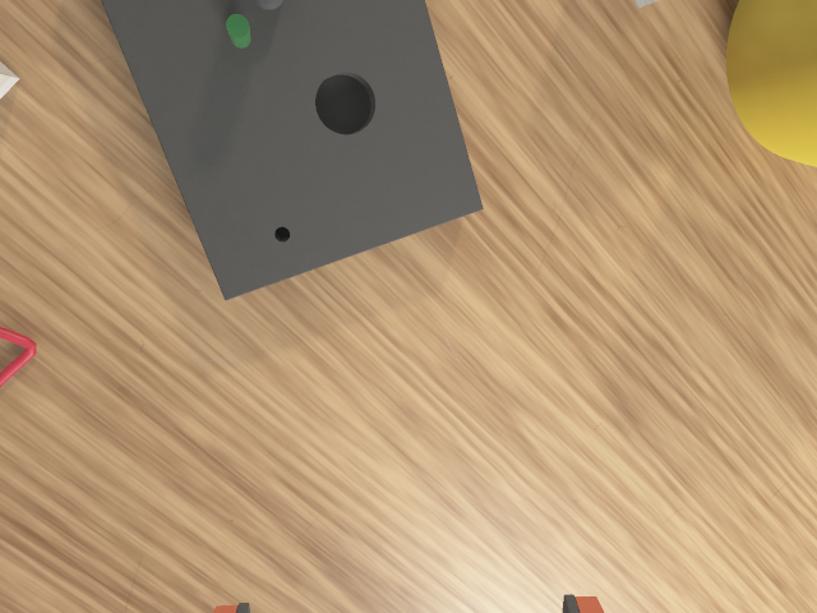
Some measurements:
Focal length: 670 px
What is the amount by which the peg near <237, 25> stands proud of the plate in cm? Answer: 2.7 centimetres
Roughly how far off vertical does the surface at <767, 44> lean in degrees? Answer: 7 deg
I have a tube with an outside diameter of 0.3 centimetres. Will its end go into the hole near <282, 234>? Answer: yes
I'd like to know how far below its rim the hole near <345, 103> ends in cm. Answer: 1.3 centimetres
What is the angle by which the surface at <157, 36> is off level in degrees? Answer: 0 deg
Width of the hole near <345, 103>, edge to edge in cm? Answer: 2.4 centimetres
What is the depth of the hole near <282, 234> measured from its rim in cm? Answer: 1.3 centimetres
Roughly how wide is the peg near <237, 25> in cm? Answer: 0.8 centimetres
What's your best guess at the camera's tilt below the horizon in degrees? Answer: 72 deg
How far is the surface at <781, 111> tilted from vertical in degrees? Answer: 6 deg
